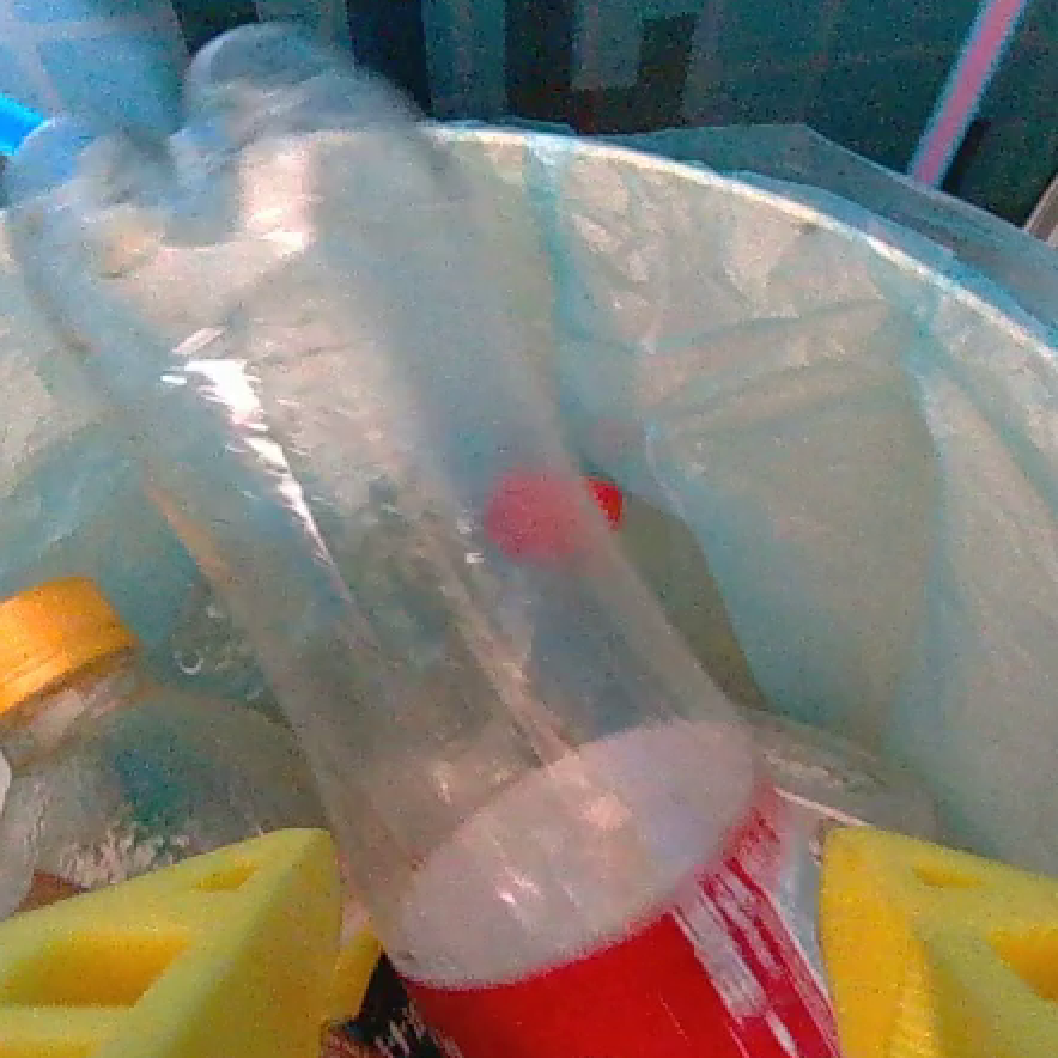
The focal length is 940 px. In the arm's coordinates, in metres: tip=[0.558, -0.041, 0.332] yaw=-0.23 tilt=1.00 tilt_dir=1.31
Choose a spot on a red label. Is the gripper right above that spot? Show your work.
Red label: at (633, 999)
Where the gripper would land: (564, 924)
Offset right in the image ≈ 0.008 m
Offset up in the image ≈ -0.008 m
Image right, in the arm's axes = (cos(yaw), sin(yaw)) = (cos(-0.23), sin(-0.23)) = (0.974, -0.228)
Image up, in the arm's axes = (-sin(yaw), cos(yaw)) = (0.228, 0.974)
Move = offset right · image right + offset up · image up = 0.008 · (0.974, -0.228) + (-0.008) · (0.228, 0.974) = (0.006, -0.010) m
Goal = tip + move = (0.558, -0.041) + (0.006, -0.010) = (0.564, -0.051) m
Length of the move = √(0.006² + (-0.010)²) = 0.012 m
Lined up (within 0.02 m)? 0.012 < 0.02, so yes
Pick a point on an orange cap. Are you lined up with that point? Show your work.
Orange cap: at (34, 640)
Where the gripper would land: (564, 924)
Offset right in the image ≈ -0.083 m
Offset up in the image ≈ 0.042 m
Image right, in the arm's axes = (cos(yaw), sin(yaw)) = (cos(-0.23), sin(-0.23)) = (0.974, -0.228)
Image up, in the arm's axes = (-sin(yaw), cos(yaw)) = (0.228, 0.974)
Move = offset right · image right + offset up · image up = -0.083 · (0.974, -0.228) + 0.042 · (0.228, 0.974) = (-0.071, 0.060) m
Goal = tip + move = (0.558, -0.041) + (-0.071, 0.060) = (0.487, 0.019) m
Length of the move = √((-0.071)² + 0.060²) = 0.093 m
Lined up (within 0.02 m)? 0.093 ≥ 0.02, so no
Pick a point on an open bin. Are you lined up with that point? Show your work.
Open bin: at (992, 544)
Where the gripper would land: (564, 924)
Offset right in the image ≈ 0.076 m
Offset up in the image ≈ 0.065 m
Image right, in the arm's axes = (cos(yaw), sin(yaw)) = (cos(-0.23), sin(-0.23)) = (0.974, -0.228)
Image up, in the arm's axes = (-sin(yaw), cos(yaw)) = (0.228, 0.974)
Move = offset right · image right + offset up · image up = 0.076 · (0.974, -0.228) + 0.065 · (0.228, 0.974) = (0.089, 0.046) m
Goal = tip + move = (0.558, -0.041) + (0.089, 0.046) = (0.647, 0.005) m
Length of the move = √(0.089² + 0.046²) = 0.100 m
Lined up (within 0.02 m)? 0.100 ≥ 0.02, so no
